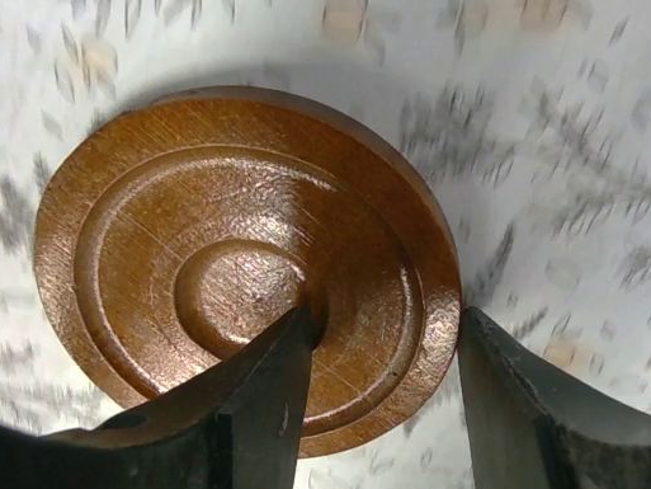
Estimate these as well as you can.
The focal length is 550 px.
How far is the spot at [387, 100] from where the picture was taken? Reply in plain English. The camera is separated from the spot at [387, 100] by 12.4 centimetres.
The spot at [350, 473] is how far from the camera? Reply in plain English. From where the picture was taken, the spot at [350, 473] is about 18.6 centimetres away.
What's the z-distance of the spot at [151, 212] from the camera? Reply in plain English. From the viewpoint of this photo, the spot at [151, 212] is 13.6 centimetres away.
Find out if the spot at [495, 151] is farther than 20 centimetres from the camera no
